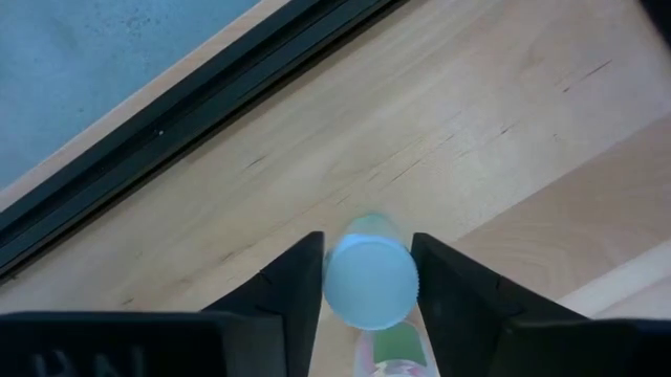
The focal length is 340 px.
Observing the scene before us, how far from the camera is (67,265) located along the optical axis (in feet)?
0.56

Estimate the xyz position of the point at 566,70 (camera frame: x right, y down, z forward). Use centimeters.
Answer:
(9.6, -5.1, 14.1)

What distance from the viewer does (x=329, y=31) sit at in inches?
5.31

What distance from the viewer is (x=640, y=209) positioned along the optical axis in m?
0.14

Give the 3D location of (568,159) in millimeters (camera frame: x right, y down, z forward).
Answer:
(99, -14, 144)

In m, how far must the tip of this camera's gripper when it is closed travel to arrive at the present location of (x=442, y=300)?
0.03

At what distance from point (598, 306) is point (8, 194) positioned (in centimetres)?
27.2

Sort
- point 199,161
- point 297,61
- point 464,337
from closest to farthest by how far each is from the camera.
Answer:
point 464,337
point 297,61
point 199,161

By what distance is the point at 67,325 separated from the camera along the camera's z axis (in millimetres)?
34

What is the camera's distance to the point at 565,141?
0.14 m

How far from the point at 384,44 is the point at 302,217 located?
8.5cm

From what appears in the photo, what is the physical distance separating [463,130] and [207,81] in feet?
0.36

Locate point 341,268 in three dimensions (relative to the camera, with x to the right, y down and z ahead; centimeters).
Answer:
(0.1, 2.1, 9.4)

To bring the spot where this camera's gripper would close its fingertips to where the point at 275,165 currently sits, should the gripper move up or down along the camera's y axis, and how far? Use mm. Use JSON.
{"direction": "up", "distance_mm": 31}

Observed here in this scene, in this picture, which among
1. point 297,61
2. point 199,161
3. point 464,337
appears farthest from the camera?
point 199,161

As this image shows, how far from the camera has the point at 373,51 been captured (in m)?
0.15

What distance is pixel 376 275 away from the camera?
0.09m

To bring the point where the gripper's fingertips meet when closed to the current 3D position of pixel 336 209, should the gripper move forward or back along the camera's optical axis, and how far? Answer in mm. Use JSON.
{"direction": "forward", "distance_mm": 45}

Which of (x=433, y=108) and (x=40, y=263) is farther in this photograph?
(x=40, y=263)

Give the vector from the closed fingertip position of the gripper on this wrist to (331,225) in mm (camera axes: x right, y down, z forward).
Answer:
(-13, -3, 46)

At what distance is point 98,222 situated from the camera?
165 millimetres

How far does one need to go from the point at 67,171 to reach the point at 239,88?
0.284ft

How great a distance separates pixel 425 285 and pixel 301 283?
0.120 feet

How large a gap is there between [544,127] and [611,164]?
3.3 cm

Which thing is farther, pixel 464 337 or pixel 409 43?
pixel 409 43

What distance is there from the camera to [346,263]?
0.306ft
